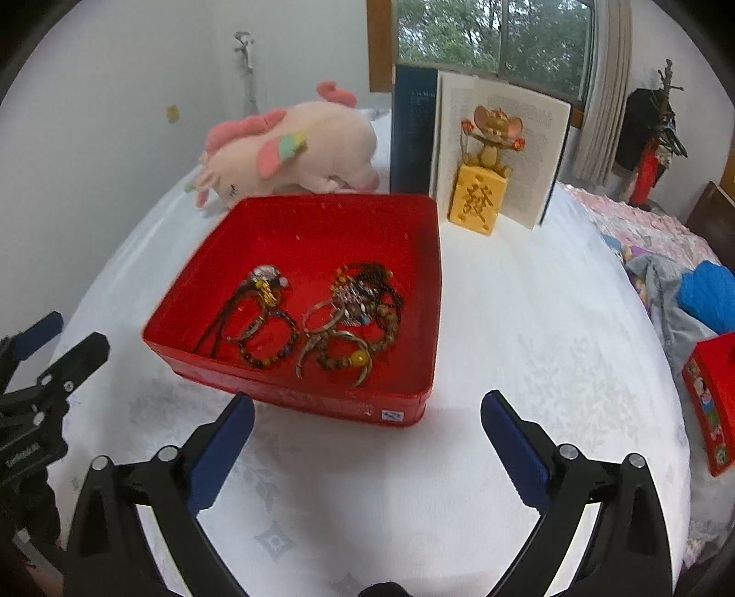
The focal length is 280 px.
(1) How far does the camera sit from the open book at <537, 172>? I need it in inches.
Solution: About 11.7 in
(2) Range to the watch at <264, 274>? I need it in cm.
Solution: About 30.1 cm
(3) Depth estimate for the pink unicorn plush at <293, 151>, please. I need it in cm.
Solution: About 33.1 cm
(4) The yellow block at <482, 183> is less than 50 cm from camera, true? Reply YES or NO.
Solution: YES
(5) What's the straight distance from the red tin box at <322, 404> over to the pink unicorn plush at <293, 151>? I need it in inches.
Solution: About 12.8 in
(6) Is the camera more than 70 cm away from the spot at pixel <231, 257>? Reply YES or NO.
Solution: NO
